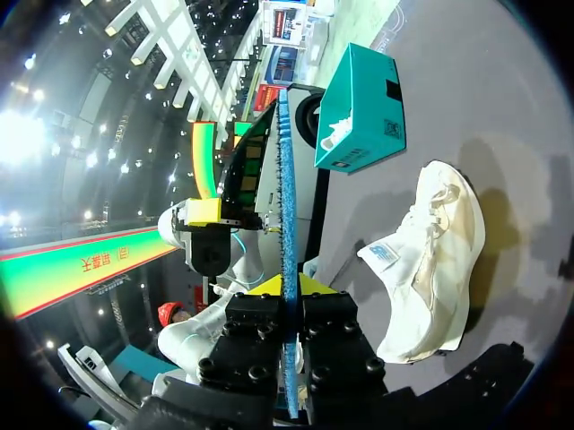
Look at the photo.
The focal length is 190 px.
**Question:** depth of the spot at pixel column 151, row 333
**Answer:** It's roughly 4396 millimeters from the lens.

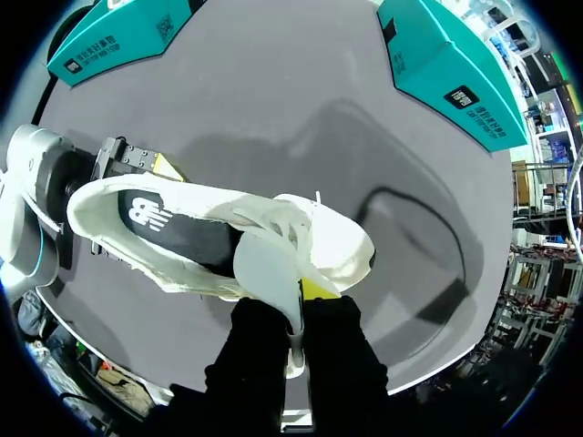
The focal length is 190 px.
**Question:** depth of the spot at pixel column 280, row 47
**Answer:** It's roughly 216 millimeters from the lens.

